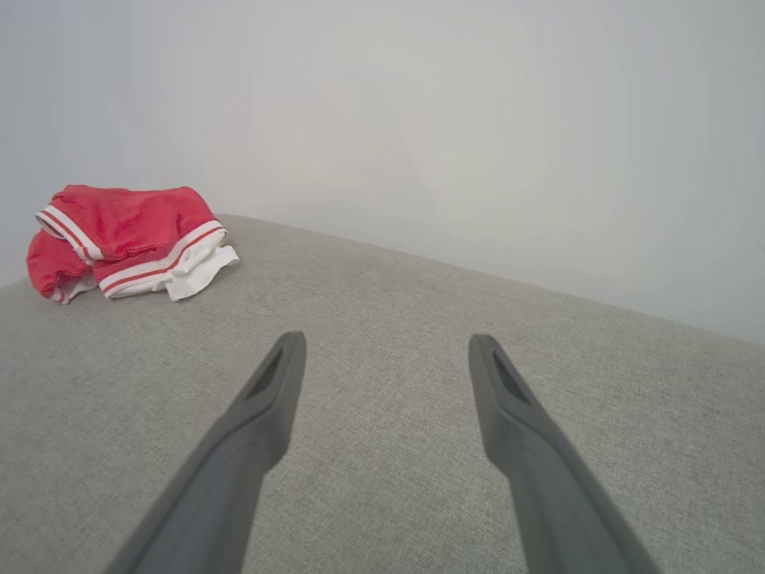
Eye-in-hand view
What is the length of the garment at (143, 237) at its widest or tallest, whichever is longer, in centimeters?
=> 18.2
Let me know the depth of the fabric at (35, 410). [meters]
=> 0.277
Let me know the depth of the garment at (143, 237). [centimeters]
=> 38.6
